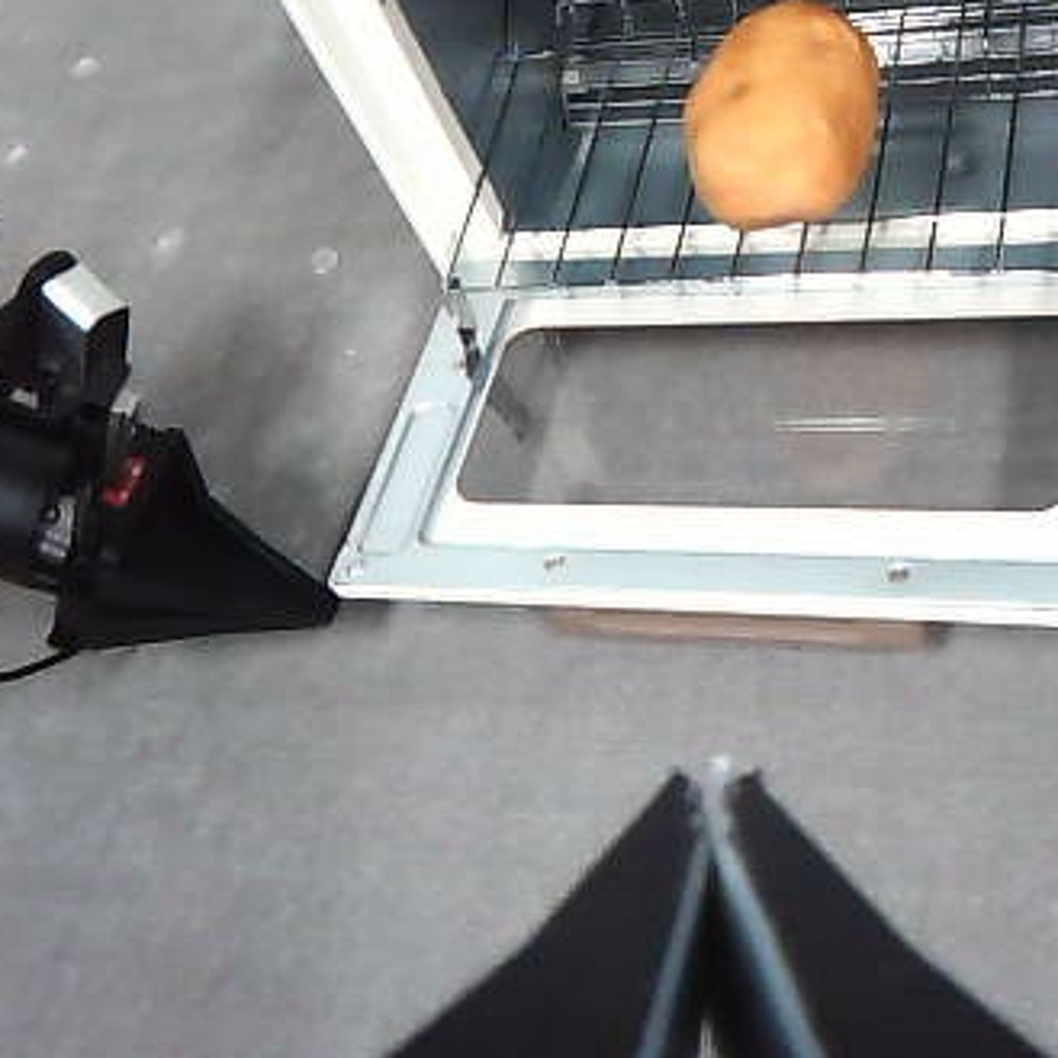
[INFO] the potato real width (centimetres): 6.5
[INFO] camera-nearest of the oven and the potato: potato
